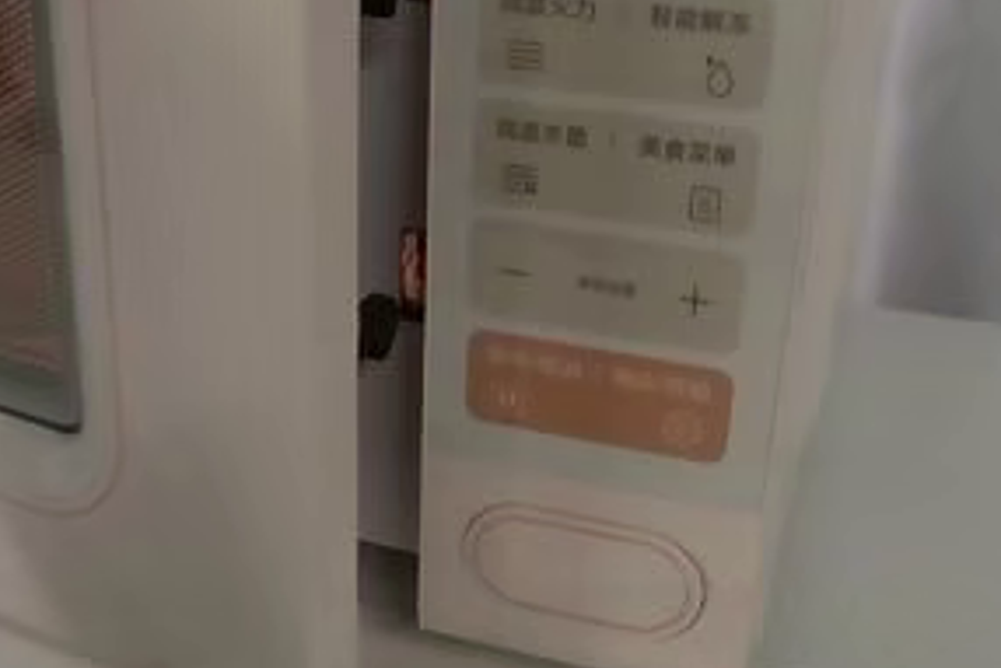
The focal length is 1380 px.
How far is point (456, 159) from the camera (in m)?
0.296
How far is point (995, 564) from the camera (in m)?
0.404
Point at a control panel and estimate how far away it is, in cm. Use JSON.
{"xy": [621, 183], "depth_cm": 28.5}
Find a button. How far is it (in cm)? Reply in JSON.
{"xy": [586, 564], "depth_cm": 32.4}
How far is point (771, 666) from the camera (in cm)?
36.1
